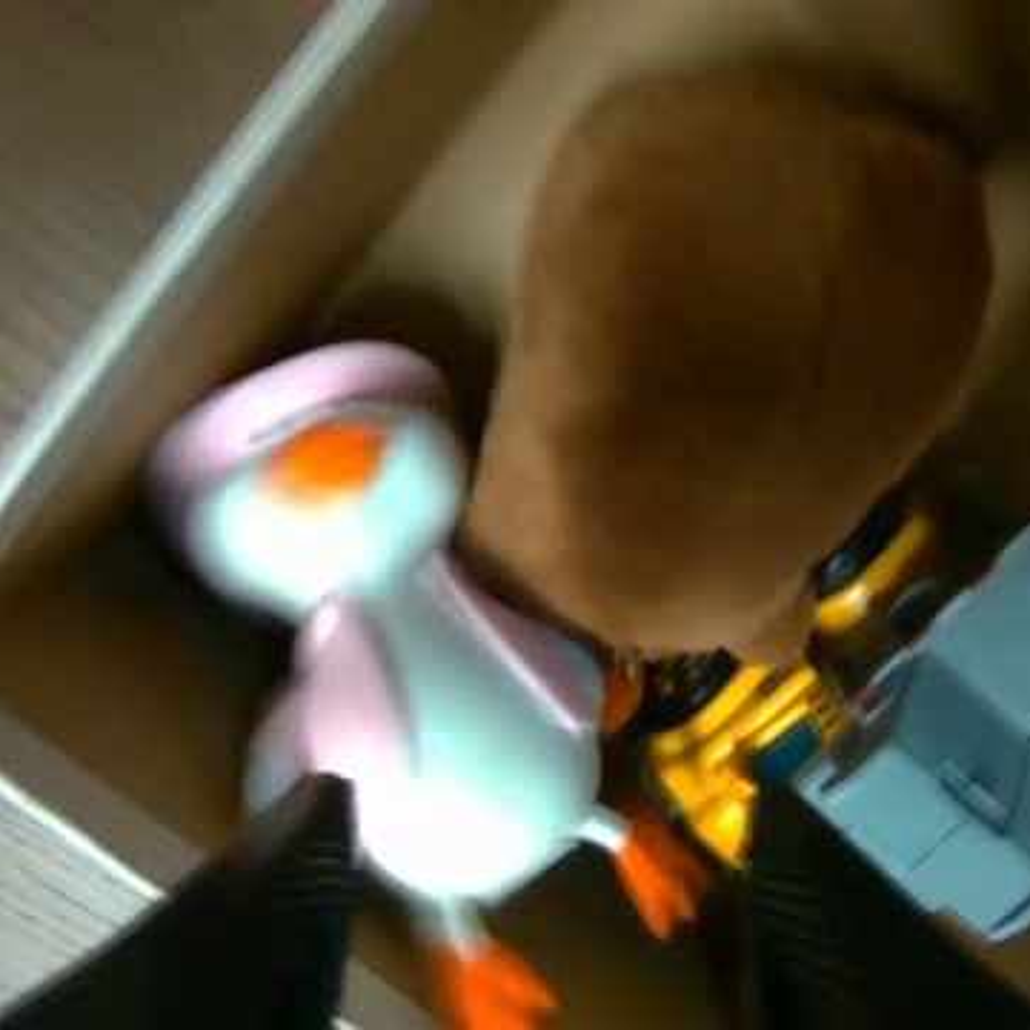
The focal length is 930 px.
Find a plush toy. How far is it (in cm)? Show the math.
Position in the image: (442, 702)
Edges: (235, 387), (508, 893)
Span in the image = √((508 − 235)² + (893 − 387)²) = 575 px
Physical span ≈ 10.2 cm
Depth = focal length × physical span ÷ span in the image = 930 × 10.2 ÷ 575 = 16.5 cm
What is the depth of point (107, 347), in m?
0.114
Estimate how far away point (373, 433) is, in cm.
16.5
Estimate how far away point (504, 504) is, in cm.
15.7
